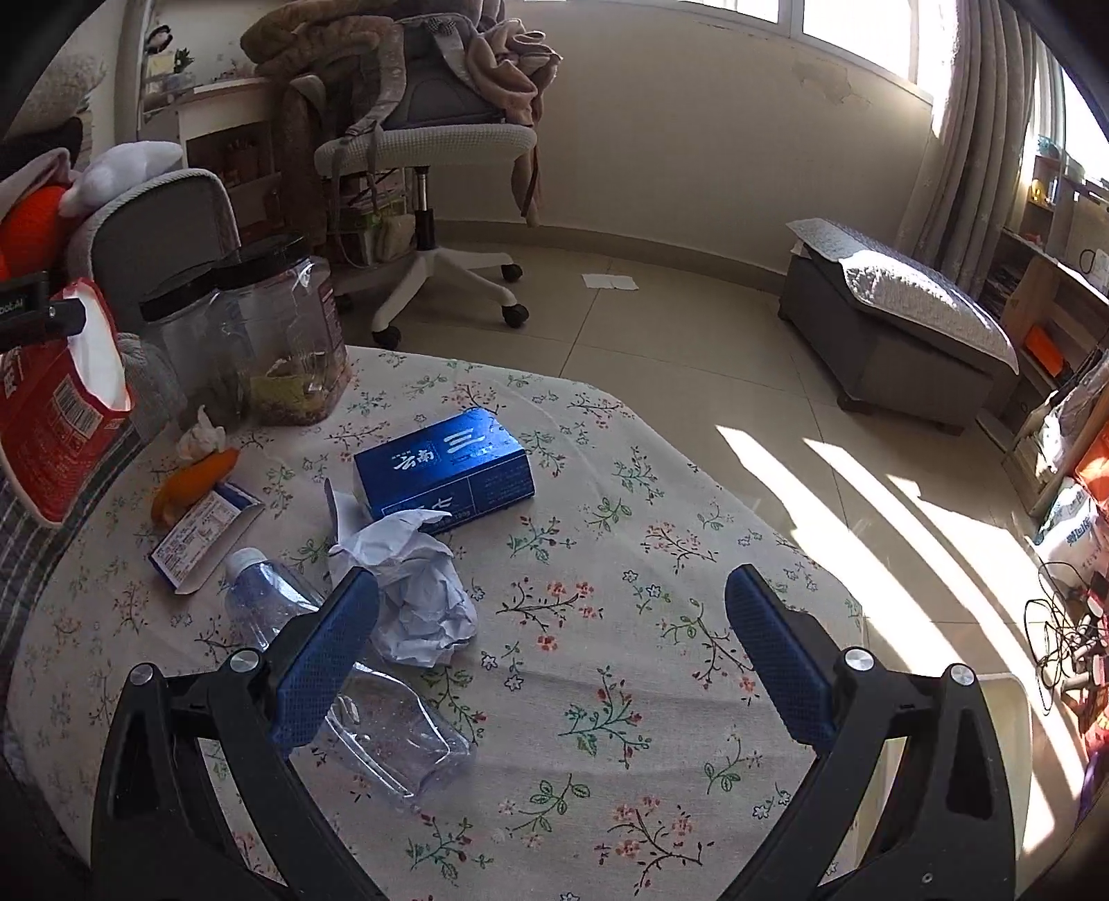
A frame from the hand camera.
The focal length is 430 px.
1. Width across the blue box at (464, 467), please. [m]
0.068 metres
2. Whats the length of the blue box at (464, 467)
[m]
0.103 metres
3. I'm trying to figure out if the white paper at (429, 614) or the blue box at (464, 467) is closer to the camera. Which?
the white paper
